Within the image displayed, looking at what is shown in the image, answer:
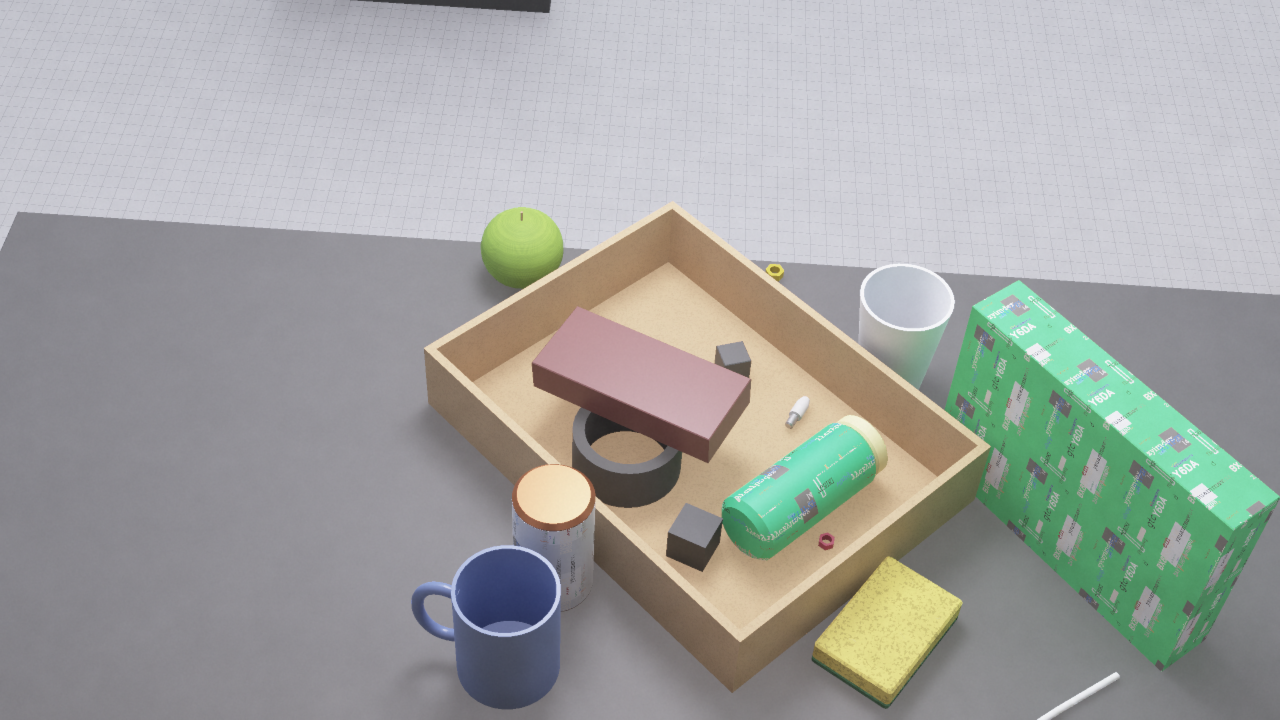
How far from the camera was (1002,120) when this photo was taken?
292.4 cm

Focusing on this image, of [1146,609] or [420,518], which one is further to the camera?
[420,518]

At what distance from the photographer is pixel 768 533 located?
138.9 centimetres

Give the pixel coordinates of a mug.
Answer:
(501, 606)

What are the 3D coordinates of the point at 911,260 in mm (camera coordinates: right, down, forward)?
(433, -159, 2681)

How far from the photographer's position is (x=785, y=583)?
1.42 m

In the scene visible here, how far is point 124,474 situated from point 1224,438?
0.99 metres

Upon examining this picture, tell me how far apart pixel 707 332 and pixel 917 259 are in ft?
3.77

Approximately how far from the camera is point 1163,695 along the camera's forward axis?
4.468 feet

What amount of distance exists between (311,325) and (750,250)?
3.929ft

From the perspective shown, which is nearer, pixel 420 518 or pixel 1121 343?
pixel 420 518

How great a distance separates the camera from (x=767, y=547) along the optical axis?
1.40m

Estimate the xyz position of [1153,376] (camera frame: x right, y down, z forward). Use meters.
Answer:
(0.488, 0.016, 1.596)

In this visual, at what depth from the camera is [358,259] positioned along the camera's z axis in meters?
1.66

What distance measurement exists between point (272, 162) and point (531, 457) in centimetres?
150.7

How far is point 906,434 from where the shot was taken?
1.50 metres

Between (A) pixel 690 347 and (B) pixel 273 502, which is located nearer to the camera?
(B) pixel 273 502

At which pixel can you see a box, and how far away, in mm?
[642, 383], 1449 mm

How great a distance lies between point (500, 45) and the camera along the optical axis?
300.9 cm
